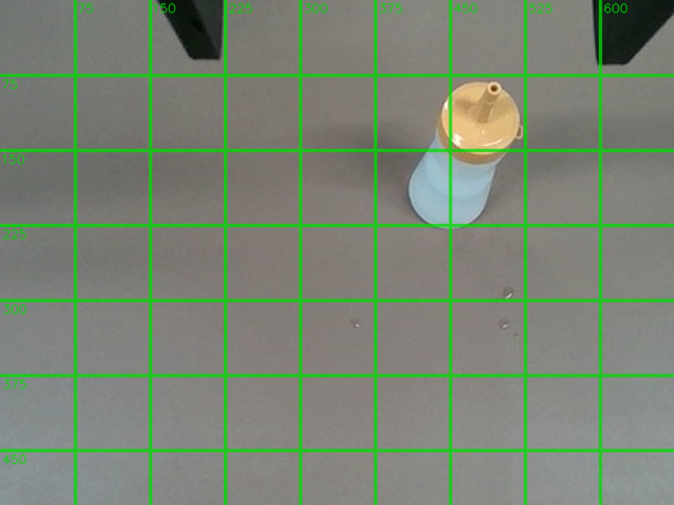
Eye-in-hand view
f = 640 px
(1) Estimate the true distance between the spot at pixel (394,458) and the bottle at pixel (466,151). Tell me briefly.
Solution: I get 268 mm.
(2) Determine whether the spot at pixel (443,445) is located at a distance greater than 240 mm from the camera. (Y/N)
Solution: Y
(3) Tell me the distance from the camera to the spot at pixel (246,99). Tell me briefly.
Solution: The camera is 608 mm from the spot at pixel (246,99).
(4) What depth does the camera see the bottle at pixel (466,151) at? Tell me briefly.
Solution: Roughly 413 mm from the viewpoint.
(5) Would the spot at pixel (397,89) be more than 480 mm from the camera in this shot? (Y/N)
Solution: Y
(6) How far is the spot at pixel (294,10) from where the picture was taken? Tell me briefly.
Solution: It's 628 mm away.
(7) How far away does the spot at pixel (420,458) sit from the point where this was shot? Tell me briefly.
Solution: The camera is 528 mm from the spot at pixel (420,458).
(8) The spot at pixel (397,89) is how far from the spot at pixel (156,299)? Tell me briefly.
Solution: Looks like 295 mm.
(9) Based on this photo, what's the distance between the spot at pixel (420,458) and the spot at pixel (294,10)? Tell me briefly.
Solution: 436 mm or so.
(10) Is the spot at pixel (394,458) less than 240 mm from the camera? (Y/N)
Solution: N
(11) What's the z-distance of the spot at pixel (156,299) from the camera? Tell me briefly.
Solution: About 566 mm from the camera.
